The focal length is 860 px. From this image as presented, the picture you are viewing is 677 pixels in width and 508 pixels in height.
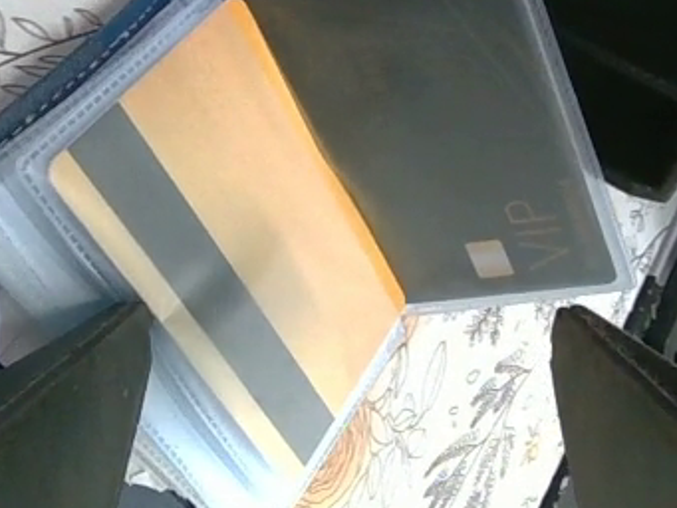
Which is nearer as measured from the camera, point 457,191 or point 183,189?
point 183,189

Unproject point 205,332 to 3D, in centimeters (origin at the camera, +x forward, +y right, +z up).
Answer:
(16.2, -2.5, -1.5)

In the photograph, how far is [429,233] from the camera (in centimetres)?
18.9

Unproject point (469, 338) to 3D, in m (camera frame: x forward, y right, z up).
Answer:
(0.256, 0.039, -0.025)

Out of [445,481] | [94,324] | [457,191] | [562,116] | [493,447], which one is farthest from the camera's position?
[493,447]

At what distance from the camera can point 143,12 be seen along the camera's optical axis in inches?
6.26

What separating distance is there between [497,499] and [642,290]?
0.428 feet

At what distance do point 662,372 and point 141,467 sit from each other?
9.5cm

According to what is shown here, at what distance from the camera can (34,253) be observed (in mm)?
136

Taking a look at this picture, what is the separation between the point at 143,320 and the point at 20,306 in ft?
0.064

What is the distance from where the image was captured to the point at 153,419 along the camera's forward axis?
0.512ft

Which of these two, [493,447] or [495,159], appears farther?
[493,447]

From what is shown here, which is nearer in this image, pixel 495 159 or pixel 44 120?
pixel 44 120

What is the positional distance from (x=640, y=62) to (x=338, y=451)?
11.6cm

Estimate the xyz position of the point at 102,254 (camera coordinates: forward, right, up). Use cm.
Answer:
(14.5, -4.0, 0.0)

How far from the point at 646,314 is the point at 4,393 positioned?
0.306m

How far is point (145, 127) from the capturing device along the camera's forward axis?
0.149m

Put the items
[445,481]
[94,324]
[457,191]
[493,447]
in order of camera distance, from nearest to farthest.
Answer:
[94,324] < [457,191] < [445,481] < [493,447]

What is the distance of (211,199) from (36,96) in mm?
36

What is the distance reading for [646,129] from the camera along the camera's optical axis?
0.521 ft

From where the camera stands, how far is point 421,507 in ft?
0.794

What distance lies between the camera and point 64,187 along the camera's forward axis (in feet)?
0.454

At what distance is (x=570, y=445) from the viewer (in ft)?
0.440
